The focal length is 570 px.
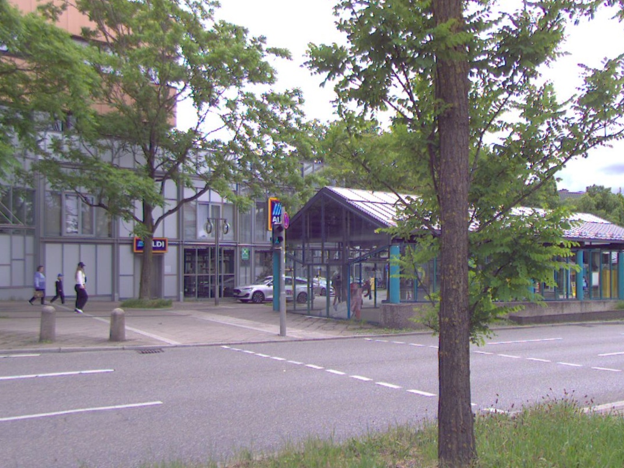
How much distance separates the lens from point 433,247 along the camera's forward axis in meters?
3.39

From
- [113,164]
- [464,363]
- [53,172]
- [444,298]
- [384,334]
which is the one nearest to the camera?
[444,298]

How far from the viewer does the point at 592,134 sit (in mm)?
3197

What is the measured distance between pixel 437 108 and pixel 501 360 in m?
7.68

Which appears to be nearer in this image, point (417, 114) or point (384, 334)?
point (417, 114)

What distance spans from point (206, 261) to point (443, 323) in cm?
2918

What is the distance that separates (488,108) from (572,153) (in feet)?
2.29

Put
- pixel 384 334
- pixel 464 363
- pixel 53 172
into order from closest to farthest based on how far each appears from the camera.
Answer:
pixel 464 363 < pixel 384 334 < pixel 53 172

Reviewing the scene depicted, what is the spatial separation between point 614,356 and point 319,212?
11.8 metres

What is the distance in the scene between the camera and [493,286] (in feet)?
11.2

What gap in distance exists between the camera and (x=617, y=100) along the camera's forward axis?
3193 mm

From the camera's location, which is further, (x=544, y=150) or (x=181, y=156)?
(x=181, y=156)

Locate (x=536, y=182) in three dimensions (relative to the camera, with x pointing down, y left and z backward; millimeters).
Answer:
(-286, -1315, -3330)

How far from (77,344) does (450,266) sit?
10863 mm

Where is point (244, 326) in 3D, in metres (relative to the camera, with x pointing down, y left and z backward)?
(2.54, 1.90, -16.33)

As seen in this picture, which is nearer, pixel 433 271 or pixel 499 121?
pixel 433 271

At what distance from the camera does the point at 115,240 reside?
2892 centimetres

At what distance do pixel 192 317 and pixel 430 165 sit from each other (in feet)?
53.0

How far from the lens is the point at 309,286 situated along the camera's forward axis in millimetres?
24333

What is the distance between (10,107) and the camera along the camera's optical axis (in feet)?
59.4

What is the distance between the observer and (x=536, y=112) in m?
3.96

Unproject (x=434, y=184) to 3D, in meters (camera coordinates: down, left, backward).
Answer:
(-0.28, -0.71, -3.31)

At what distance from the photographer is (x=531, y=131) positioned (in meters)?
4.15
